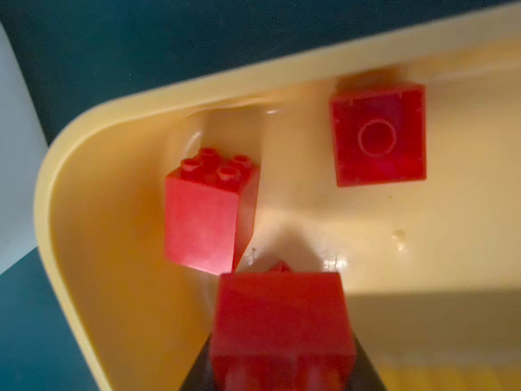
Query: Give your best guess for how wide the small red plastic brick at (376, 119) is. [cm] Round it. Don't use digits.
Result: three centimetres
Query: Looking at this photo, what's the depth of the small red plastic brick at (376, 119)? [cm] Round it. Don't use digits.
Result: eleven centimetres
